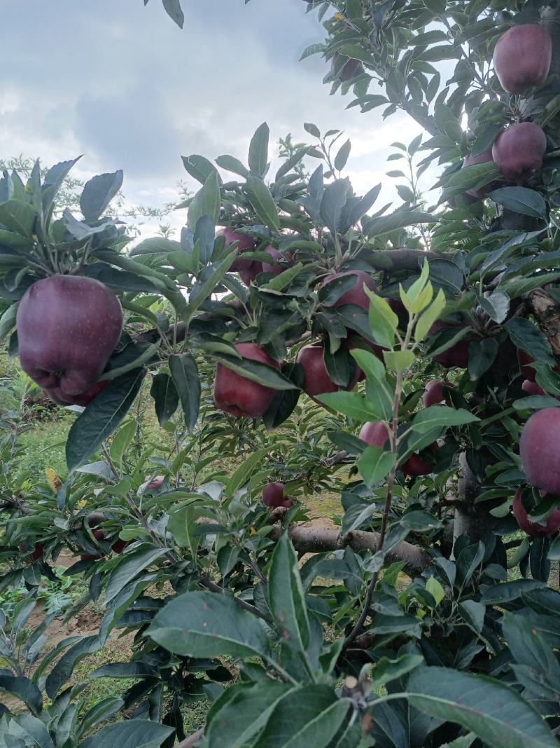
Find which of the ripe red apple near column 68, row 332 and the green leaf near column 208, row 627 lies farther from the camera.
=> the ripe red apple
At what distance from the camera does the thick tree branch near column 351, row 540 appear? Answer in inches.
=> 36.6 inches
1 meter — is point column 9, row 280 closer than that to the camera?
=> yes
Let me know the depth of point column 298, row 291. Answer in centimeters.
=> 60.3 centimeters
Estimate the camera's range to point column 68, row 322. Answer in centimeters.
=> 49.7 centimeters
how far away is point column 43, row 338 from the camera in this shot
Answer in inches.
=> 20.0 inches
